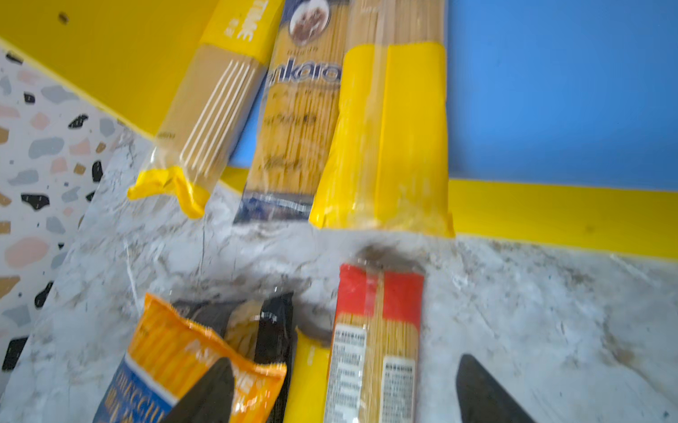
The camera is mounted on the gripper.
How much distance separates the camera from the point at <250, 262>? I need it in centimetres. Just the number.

41.8

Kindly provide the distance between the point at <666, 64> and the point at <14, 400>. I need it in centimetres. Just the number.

87.4

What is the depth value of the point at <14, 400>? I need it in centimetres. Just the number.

51.0

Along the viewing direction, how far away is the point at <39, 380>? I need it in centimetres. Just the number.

50.3

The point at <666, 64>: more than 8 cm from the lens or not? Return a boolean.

True

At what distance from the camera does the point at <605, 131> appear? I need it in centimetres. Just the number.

16.9

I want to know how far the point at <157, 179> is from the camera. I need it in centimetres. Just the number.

26.5

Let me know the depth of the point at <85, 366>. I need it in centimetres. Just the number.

47.4

